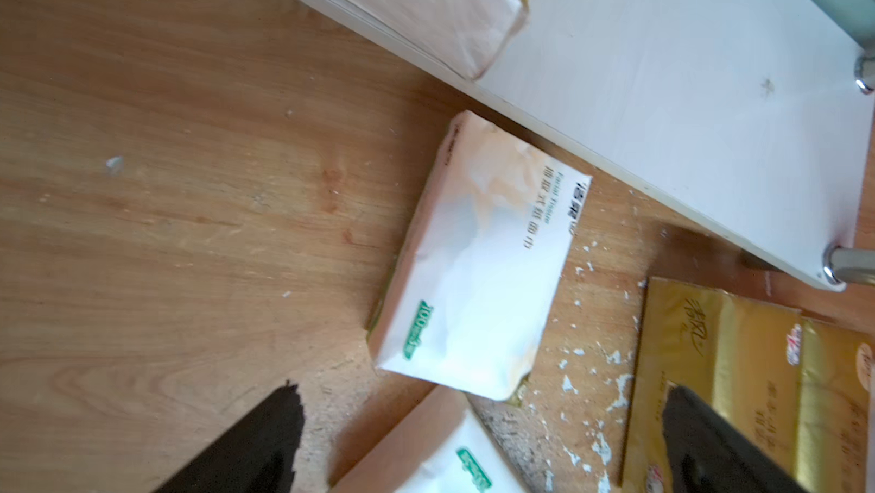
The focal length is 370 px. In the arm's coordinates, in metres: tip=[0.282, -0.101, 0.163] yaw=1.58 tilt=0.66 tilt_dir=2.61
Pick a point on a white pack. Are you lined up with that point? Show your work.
White pack: pixel (458, 323)
Where the gripper would land if lowered vertically: (407, 320)
Error right in the picture: about 0.026 m
Error up in the picture: about -0.004 m
Picture right, in the arm's axes = (cos(yaw), sin(yaw)) = (cos(1.58), sin(1.58)) = (-0.009, 1.000)
Picture up, in the arm's axes = (-sin(yaw), cos(yaw)) = (-1.000, -0.009)
Move = error right * picture right + error up * picture up = 0.026 * (-0.009, 1.000) + (-0.004) * (-1.000, -0.009) = (0.004, 0.026) m
New position = tip + move = (0.282, -0.101) + (0.004, 0.026) = (0.286, -0.075) m
Length of the move = sqrt(0.004^2 + 0.026^2) = 0.026 m
Lined up (within 0.02 m)? 0.026 >= 0.02, so no
